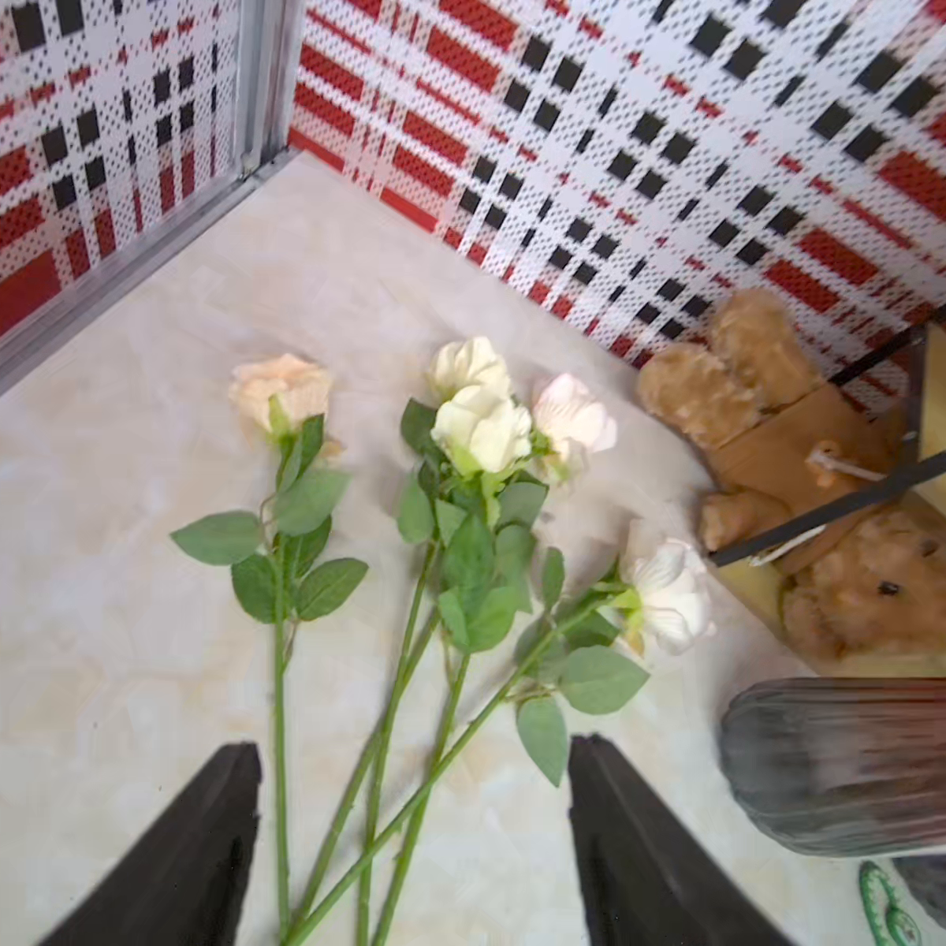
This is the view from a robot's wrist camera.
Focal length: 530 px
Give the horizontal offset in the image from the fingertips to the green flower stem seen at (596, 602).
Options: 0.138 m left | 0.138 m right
0.138 m right
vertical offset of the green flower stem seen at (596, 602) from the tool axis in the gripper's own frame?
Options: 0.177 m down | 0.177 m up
0.177 m down
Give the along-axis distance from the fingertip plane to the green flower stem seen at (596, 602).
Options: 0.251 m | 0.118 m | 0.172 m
0.251 m
